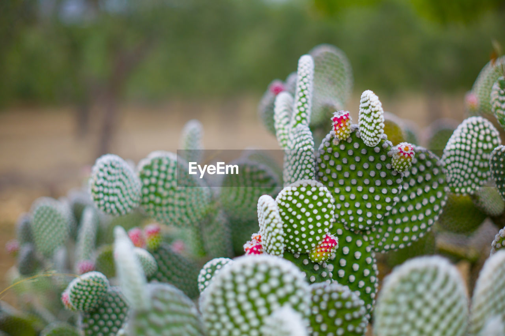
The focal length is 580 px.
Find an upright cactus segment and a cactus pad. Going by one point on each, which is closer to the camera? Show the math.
Upright cactus segment: at (414, 204), depth ≈ 59.8 cm
Cactus pad: at (422, 299), depth ≈ 42.8 cm
Compare the depths: 42.8 < 59.8
Closer to the camera: cactus pad
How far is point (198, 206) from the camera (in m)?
0.698
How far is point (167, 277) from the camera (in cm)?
70.5
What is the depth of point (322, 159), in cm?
59.5
